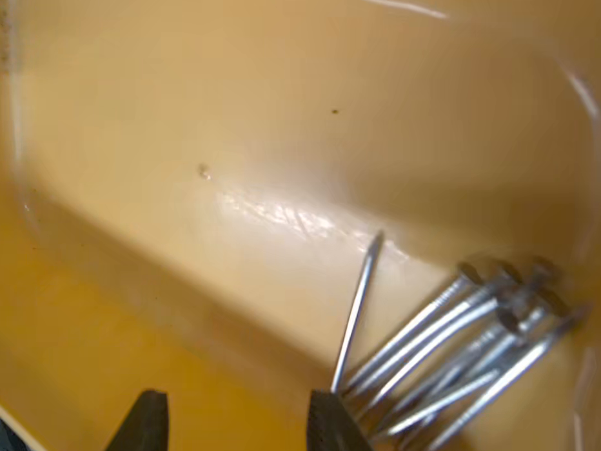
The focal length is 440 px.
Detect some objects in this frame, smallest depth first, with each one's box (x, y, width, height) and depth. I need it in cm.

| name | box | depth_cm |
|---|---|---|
| silver metal nail | [348, 272, 167, 125] | 12.7 |
| silver metal nail | [346, 265, 136, 125] | 12.9 |
| silver metal nail | [381, 369, 121, 68] | 13.5 |

